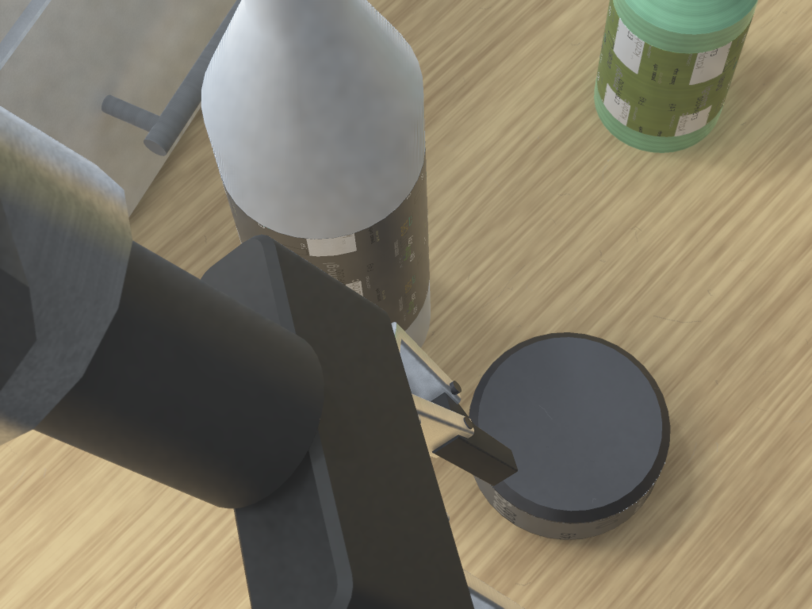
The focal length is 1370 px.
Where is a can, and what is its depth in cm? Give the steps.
Pixel: (572, 434)
Edge pixels: (562, 332), (579, 538)
Size in pixels = √((579 − 562)² + (538 − 332)²) = 207 px
True size ≈ 8.8 cm
Depth = focal length × true size ÷ size in pixels = 1370 × 8.8 ÷ 207 = 58.2 cm
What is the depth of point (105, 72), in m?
0.57
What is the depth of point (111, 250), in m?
0.28
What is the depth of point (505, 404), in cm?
57.8
